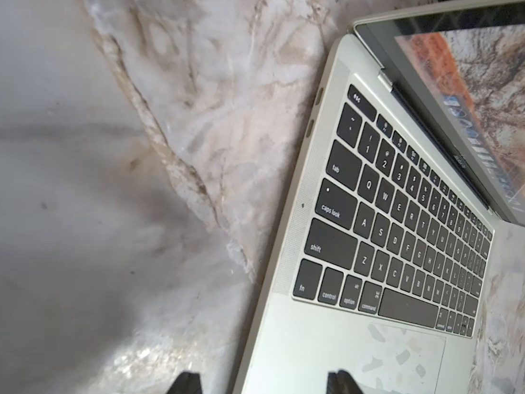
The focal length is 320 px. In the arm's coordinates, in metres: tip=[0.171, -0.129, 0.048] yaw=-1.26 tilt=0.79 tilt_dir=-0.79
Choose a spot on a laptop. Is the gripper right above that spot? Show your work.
Laptop: at (310, 355)
Where the gripper would land: (200, 334)
Offset right in the picture ≈ 0.056 m
Offset up in the picture ≈ -0.028 m
Picture right, in the arm's axes = (cos(yaw), sin(yaw)) = (cos(-1.26), sin(-1.26)) = (0.306, -0.952)
Picture up, in the arm's axes = (-sin(yaw), cos(yaw)) = (0.952, 0.306)
Move = offset right × picture right + offset up × picture up = 0.056 × (0.306, -0.952) + (-0.028) × (0.952, 0.306) = (-0.010, -0.062) m
Target = tip + move = (0.171, -0.129) + (-0.010, -0.062) = (0.161, -0.191) m
Distance to move = √((-0.010)² + (-0.062)²) = 0.063 m
Lined up (within 0.02 m)? 0.063 ≥ 0.02, so no
